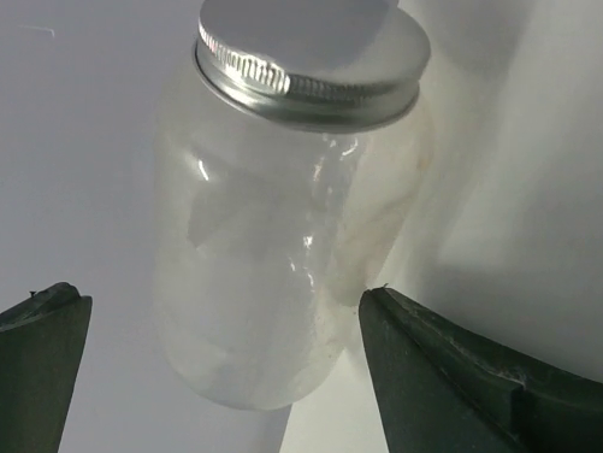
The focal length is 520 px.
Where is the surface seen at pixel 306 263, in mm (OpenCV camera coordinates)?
(1, 9, 129)

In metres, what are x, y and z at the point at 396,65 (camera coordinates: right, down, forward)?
(0.020, -0.034, 0.115)

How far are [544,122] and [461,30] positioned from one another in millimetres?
35

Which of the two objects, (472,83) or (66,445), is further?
(66,445)

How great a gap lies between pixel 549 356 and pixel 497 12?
7.3cm

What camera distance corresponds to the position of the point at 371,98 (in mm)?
110

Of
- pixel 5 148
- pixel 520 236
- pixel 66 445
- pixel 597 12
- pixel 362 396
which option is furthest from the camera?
pixel 66 445

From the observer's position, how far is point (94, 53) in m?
0.151

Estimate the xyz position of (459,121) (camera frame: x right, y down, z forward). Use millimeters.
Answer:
(38, -26, 133)

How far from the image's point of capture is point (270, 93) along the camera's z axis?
106 mm

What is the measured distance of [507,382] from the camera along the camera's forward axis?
82 mm

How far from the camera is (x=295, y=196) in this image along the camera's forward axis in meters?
0.118

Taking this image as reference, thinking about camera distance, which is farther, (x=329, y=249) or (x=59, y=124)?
(x=59, y=124)

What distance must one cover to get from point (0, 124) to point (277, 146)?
0.101 metres

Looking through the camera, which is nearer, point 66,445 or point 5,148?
point 5,148

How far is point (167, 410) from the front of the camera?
28.0 cm

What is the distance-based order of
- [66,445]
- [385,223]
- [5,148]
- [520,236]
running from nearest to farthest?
[520,236], [385,223], [5,148], [66,445]

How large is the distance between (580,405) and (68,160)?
159 millimetres

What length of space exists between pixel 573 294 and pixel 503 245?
2.0 centimetres

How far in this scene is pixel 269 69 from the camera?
0.341ft

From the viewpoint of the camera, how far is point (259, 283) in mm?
131

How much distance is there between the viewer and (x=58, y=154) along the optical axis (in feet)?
0.550

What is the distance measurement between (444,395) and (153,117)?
12.3 cm
